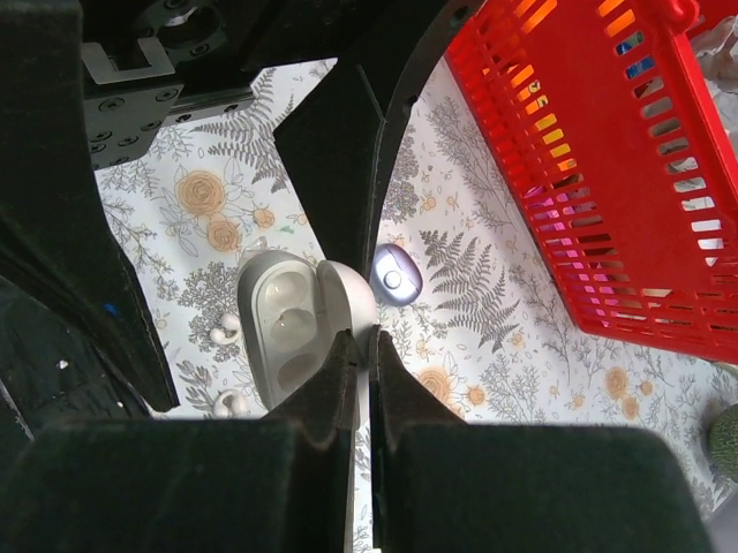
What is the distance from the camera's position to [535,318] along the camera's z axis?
1.711 feet

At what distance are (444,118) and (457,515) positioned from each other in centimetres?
50.9

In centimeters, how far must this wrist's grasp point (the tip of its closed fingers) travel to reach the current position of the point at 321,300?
2.0

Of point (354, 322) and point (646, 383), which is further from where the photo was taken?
point (646, 383)

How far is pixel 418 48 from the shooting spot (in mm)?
132

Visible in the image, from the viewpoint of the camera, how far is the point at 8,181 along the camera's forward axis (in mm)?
78

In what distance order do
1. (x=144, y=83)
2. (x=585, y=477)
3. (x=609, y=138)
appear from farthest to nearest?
(x=609, y=138)
(x=144, y=83)
(x=585, y=477)

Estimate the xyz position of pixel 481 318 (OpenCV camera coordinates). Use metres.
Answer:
(0.122, 0.040, 0.493)

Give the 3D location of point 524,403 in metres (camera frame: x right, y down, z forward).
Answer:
(0.174, 0.138, 0.508)

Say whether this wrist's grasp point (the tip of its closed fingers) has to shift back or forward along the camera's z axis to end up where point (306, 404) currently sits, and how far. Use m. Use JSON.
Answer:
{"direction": "back", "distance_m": 0.065}

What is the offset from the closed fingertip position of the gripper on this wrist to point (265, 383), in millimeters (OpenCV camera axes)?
(-34, 15, 4)

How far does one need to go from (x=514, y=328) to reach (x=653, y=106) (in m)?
0.260

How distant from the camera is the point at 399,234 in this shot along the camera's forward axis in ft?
1.519

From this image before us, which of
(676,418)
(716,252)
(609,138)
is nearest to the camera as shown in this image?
(716,252)

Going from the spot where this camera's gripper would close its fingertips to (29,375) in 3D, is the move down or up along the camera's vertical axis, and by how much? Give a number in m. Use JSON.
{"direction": "down", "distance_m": 0.052}

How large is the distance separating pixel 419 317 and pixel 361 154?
0.321 metres

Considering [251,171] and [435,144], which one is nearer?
[251,171]

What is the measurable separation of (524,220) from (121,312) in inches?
19.15

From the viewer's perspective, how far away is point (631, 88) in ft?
1.093

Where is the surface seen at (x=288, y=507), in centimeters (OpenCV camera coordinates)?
(-0.7, 1.8, 3.7)

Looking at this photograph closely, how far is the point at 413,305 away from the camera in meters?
0.463

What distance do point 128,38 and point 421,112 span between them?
0.410m

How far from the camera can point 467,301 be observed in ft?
1.603

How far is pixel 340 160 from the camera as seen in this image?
0.550 feet

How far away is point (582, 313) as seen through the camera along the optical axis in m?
0.514

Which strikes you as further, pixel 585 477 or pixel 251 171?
pixel 251 171

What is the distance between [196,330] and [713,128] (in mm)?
408
